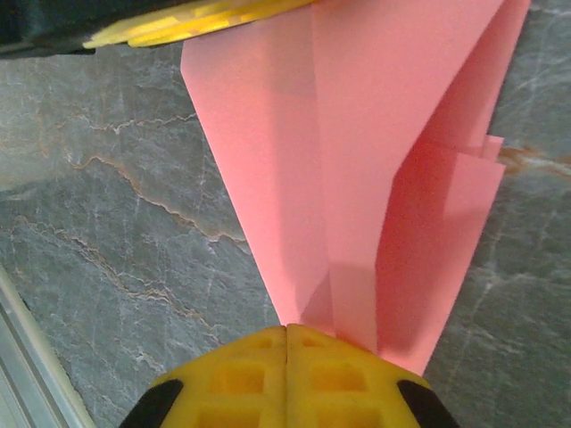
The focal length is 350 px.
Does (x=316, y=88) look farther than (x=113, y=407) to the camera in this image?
No

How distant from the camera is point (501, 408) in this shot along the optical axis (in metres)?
0.074

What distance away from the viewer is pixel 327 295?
87mm

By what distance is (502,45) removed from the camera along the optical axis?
68 mm

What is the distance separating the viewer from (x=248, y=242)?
0.109m

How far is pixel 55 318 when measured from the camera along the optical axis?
178mm

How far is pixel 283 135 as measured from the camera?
0.094 meters

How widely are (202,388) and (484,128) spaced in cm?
7.4

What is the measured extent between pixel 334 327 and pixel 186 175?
73 mm

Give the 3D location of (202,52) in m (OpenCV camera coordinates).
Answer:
(-0.028, -0.052, 0.113)

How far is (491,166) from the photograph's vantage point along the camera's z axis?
2.82 inches

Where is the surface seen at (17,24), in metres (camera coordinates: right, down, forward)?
(-0.041, -0.028, 0.052)

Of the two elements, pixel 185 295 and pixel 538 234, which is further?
pixel 185 295

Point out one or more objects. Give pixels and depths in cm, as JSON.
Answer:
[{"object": "paper", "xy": [357, 134], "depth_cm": 8.0}]

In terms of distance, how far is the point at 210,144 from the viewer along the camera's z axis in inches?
4.52

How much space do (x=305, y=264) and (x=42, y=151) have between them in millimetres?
165

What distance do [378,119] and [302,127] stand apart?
0.021m

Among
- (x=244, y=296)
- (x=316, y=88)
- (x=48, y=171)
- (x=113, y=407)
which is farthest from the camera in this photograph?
(x=48, y=171)
